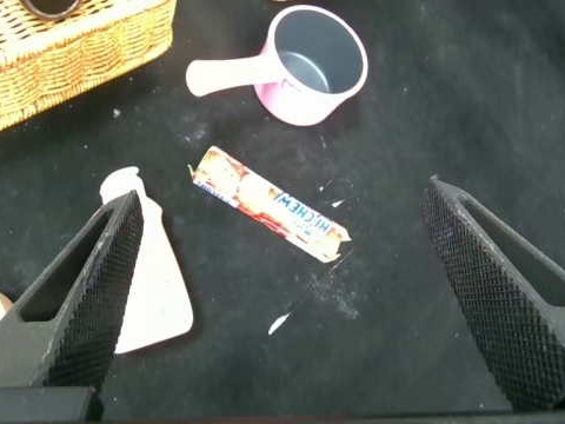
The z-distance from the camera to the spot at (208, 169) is 278mm.
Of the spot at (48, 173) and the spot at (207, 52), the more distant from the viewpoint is the spot at (207, 52).
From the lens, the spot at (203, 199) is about 287mm away.
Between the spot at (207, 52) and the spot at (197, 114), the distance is 65mm.
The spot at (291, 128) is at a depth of 340mm.
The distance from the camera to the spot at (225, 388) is 252mm.
